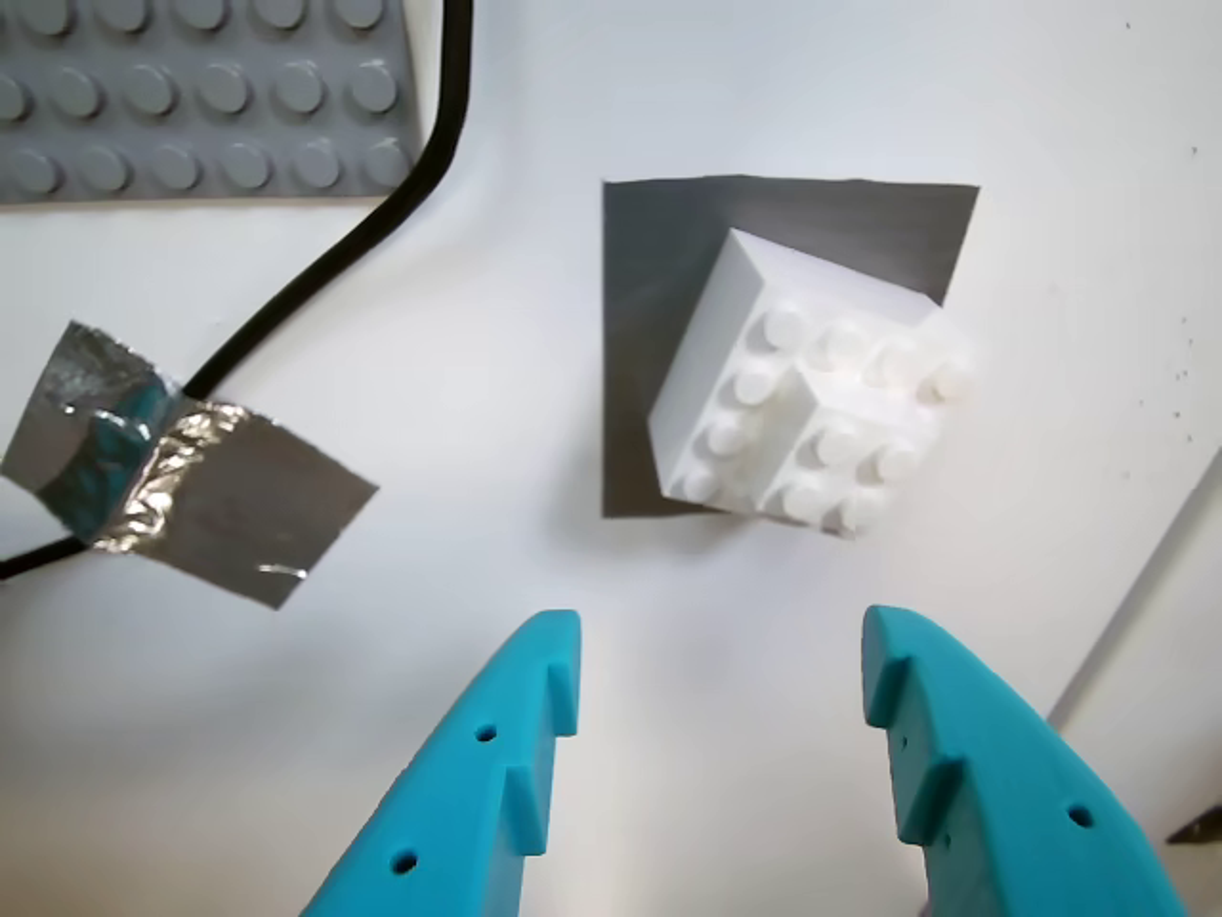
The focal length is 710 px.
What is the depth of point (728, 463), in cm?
8.7
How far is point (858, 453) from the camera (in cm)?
7.7
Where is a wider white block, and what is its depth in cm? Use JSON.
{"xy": [812, 386], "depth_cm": 7.6}
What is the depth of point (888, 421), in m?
0.076
